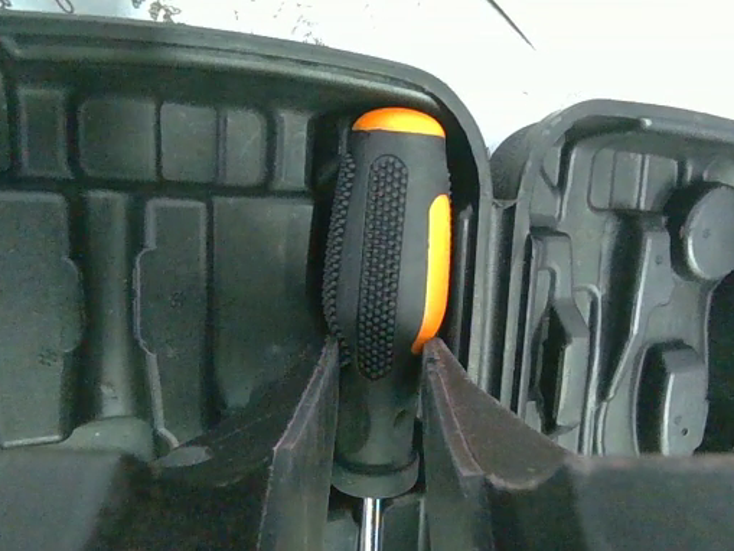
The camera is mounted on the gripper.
[request] How much further from the lens than the surface at <416, 400> is the surface at <664, 387>?
[reply] 53 mm.
[request] Which of the surface at <688, 172> or the surface at <209, 222> is the shorter distance from the camera?
[reply] The surface at <209, 222>.
[request] Distance of the surface at <512, 310> from the lens?
[reply] 148 mm.
[request] Camera distance of the surface at <3, 54>?
[reply] 106 mm.
[request] Compute the depth of the surface at <440, 55> in camera coordinates.
[reply] 159 mm.
[request] what is distance between the surface at <664, 387> and the surface at <416, 400>
[reply] 109 mm.
[request] The surface at <209, 222> is how far from the surface at <440, 55>?
[reply] 82 mm.
